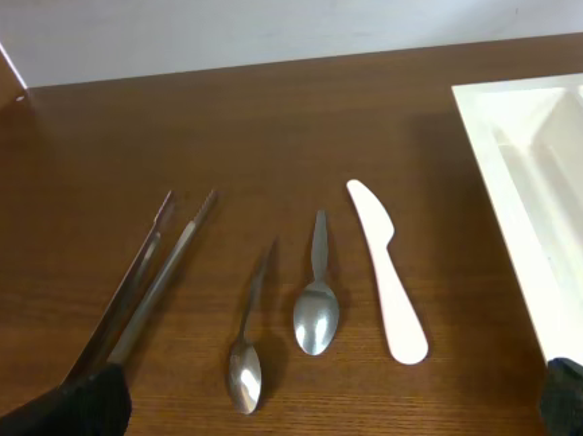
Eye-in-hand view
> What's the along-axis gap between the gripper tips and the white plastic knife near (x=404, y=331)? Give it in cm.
Roughly 14.0 cm
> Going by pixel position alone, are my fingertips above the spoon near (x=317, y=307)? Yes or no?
No
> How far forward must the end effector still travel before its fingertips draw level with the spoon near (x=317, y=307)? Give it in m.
Roughly 0.152 m
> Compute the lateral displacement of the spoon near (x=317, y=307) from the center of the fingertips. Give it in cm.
1.3 cm left
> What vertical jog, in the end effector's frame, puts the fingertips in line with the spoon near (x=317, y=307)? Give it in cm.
9.0 cm down
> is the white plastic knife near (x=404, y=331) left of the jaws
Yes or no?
No
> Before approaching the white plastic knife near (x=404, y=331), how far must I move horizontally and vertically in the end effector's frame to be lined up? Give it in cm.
4.1 cm right, then 9.9 cm down
